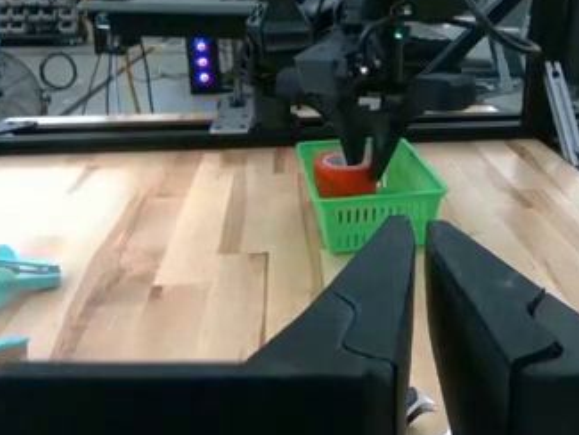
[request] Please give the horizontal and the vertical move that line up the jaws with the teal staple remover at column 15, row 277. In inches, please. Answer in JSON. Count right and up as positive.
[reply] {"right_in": -10.8, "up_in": -7.3}
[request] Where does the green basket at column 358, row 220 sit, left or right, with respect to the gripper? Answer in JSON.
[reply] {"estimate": "left"}
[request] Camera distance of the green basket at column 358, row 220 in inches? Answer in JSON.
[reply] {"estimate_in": 19.6}
